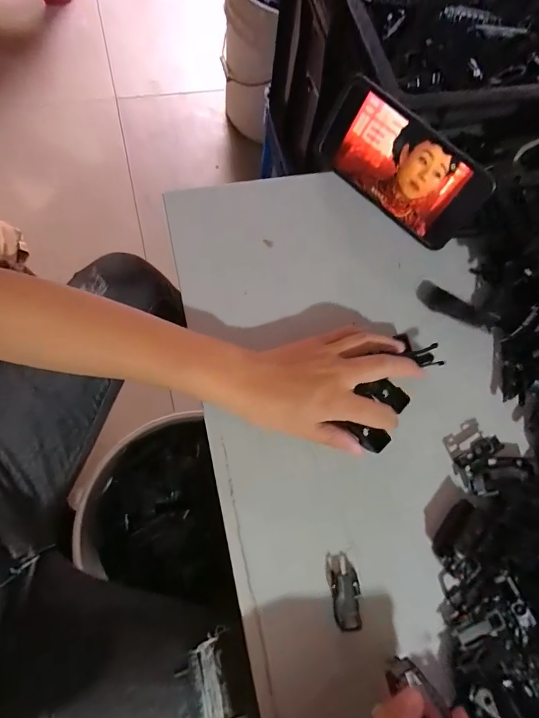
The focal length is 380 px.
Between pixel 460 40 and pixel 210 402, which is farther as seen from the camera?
pixel 460 40

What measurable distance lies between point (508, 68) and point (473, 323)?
12.54 inches

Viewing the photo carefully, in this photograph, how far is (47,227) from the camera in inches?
44.02

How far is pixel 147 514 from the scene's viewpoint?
50.4cm

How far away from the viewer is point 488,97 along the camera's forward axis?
0.364 meters

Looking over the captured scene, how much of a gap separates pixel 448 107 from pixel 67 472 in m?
0.573

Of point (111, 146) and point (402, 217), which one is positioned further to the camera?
point (111, 146)

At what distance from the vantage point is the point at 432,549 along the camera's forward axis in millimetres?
314

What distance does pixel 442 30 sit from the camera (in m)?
0.455

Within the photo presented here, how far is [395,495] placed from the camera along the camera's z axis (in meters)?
0.325

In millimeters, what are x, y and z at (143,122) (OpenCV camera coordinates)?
(-393, -738, 1193)

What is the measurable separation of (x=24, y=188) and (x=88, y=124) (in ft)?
0.941

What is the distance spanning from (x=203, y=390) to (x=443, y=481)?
22.0 cm

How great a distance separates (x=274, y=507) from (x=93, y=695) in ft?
0.823

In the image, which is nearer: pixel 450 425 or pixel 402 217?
pixel 450 425

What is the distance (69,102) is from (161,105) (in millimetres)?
344

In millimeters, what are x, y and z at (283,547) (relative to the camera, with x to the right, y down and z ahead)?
(11, 152, 308)

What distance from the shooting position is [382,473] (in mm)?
328

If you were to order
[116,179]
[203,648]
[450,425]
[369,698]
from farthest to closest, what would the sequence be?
[116,179], [203,648], [450,425], [369,698]

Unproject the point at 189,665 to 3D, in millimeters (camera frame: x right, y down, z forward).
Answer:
(-77, 297, 370)

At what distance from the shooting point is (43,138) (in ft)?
3.995

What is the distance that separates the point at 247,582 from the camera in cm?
29.2

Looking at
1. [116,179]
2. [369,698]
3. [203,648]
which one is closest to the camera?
[369,698]
